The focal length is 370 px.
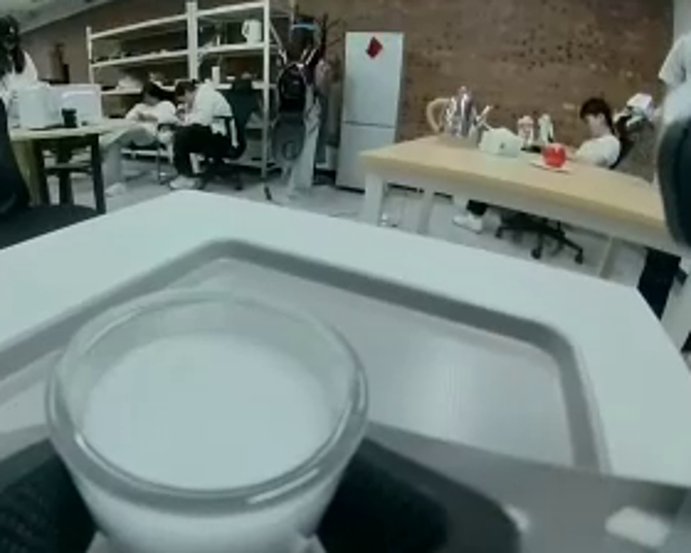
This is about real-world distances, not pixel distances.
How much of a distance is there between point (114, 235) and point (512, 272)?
34.3 cm

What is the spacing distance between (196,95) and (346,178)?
1.451m

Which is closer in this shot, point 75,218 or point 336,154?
point 75,218

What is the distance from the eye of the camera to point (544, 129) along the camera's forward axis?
2.658 meters

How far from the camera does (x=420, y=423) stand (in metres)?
0.151

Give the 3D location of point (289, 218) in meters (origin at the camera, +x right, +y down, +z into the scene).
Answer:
(-0.055, -0.060, 0.381)

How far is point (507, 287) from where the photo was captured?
29.0cm

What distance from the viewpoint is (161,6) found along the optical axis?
10.989ft

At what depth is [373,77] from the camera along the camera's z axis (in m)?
2.837

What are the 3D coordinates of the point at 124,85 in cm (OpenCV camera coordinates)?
(-243.0, -227.0, 344.4)

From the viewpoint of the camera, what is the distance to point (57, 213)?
40.02 inches

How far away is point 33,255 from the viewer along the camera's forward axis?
21.9cm

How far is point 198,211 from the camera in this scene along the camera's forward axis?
0.382 metres

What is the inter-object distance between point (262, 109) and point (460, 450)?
11.044 feet

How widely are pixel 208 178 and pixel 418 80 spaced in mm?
2100

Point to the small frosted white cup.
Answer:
[208,420]

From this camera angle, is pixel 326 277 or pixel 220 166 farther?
pixel 220 166

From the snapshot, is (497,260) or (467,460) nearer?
(467,460)
